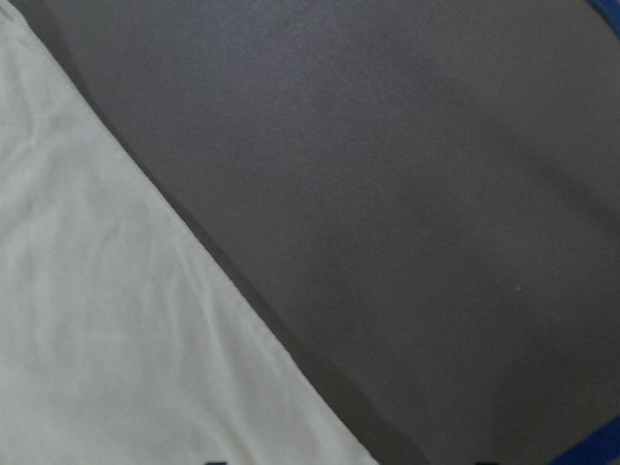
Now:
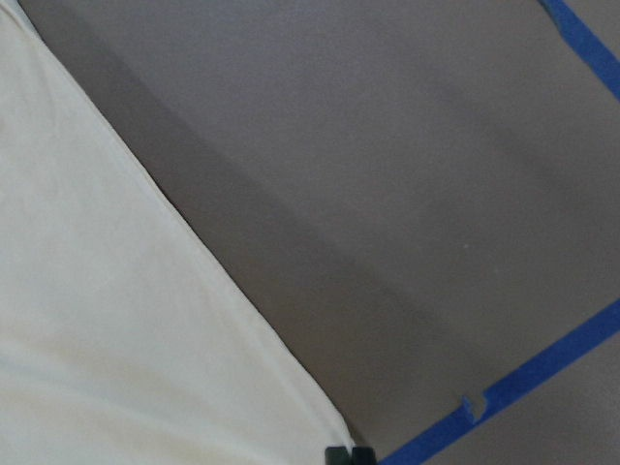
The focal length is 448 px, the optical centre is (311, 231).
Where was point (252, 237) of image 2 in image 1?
[262, 274]
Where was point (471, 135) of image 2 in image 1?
[518, 159]
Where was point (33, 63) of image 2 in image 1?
[23, 76]
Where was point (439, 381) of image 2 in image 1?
[485, 452]
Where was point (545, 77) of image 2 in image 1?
[604, 95]
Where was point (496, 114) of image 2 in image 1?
[547, 136]
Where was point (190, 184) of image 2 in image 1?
[192, 211]
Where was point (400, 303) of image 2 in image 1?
[437, 355]
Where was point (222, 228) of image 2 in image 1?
[227, 262]
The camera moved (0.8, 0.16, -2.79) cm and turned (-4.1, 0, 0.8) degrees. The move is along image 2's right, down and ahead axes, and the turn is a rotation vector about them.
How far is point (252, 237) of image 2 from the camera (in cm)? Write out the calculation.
In image 1: (262, 274)
Lens distortion: small
With the camera's turn undone = (262, 274) rotated by (4.1, 0, -0.8) degrees = (263, 242)
Parallax in x = 263 - 252 = 11 px
Pixels from centre = 263 - 311 = -48 px
Depth = (focal length * move right - pixels from centre * move ahead) / parallax = (448 * 0.8 - (-48) * (-2.79)) / 11 = (358.4 - 133.92) / 11 = 224.48 / 11 = 20.4 cm
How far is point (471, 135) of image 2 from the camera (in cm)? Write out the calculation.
In image 1: (518, 159)
Lens distortion: small
With the camera's turn undone = (518, 159) rotated by (4.1, 0, -0.8) degrees = (520, 123)
Parallax in x = 520 - 471 = 49 px
Pixels from centre = 520 - 311 = 209 px
Depth = (focal length * move right - pixels from centre * move ahead) / parallax = (448 * 0.8 - 209 * (-2.79)) / 49 = (358.4 - (-583.11)) / 49 = 941.51 / 49 = 19.2 cm
